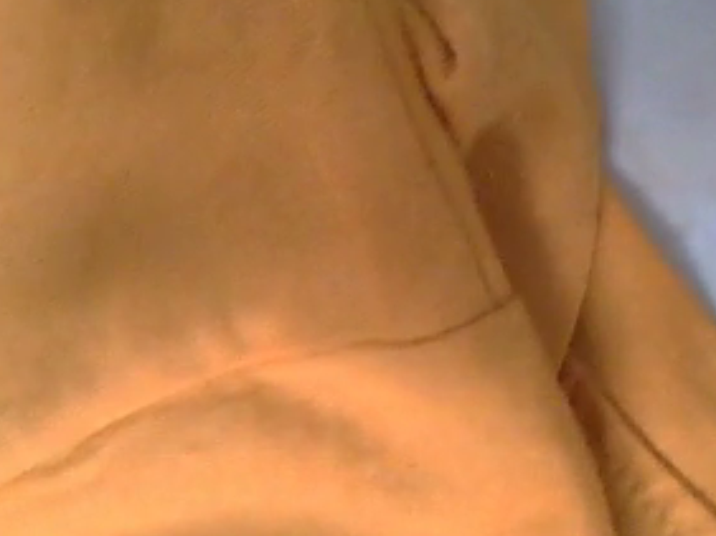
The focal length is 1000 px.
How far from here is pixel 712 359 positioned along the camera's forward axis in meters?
0.117

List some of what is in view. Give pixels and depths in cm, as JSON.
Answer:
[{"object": "shirt", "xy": [49, 52], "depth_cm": 12.6}]

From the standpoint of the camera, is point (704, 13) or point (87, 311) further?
point (87, 311)

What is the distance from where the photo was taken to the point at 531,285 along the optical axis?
0.117 m

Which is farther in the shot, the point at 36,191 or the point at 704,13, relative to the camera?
the point at 36,191

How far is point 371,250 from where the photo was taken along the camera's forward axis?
11.7 cm

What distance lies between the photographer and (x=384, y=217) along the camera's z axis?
0.116m

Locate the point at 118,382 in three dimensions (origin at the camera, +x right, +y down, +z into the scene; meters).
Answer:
(-0.030, 0.014, 0.131)

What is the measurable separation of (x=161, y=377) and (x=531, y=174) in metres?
0.053

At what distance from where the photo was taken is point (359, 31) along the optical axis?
4.48 inches

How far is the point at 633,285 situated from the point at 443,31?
3.8 cm

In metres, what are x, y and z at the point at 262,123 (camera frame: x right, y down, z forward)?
(-0.011, -0.017, 0.121)

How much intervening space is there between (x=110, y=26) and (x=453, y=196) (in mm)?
47

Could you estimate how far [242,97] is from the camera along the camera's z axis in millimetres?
121

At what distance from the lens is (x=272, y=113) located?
120 mm

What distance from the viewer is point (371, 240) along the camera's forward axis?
0.383 ft

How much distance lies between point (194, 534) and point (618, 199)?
6.6 cm
